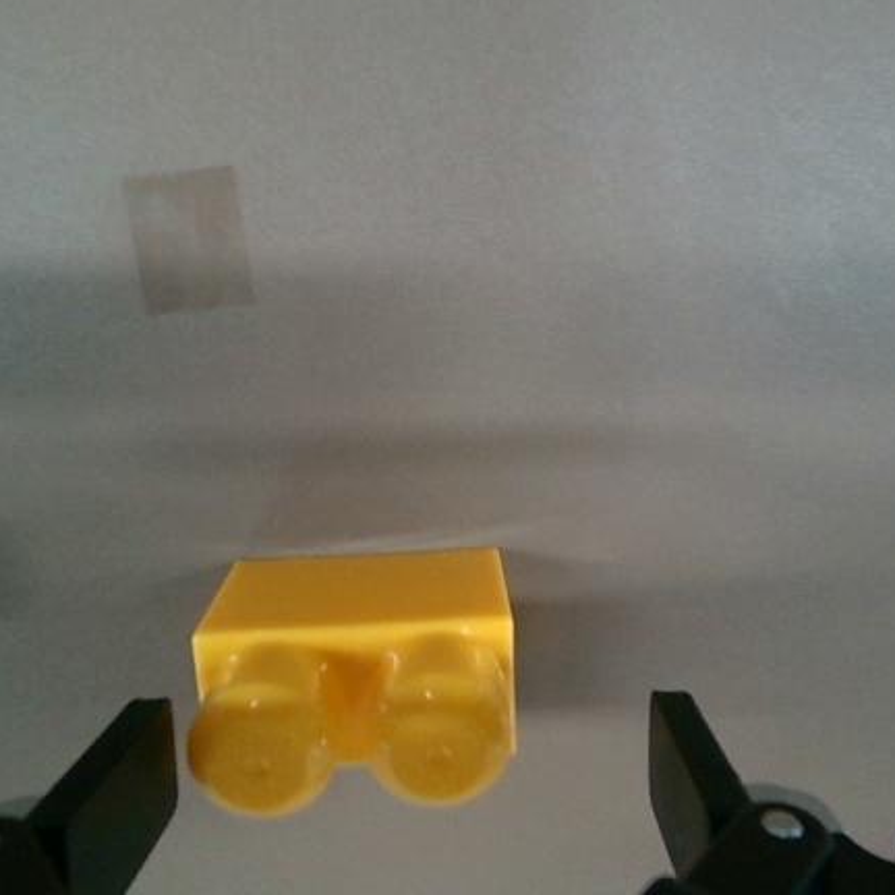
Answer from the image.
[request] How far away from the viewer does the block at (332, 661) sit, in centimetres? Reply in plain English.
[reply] The range from the camera to the block at (332, 661) is 15.5 cm.
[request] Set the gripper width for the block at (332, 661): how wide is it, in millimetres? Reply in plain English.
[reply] To fit around the block at (332, 661), the fingers should spread 59 mm.
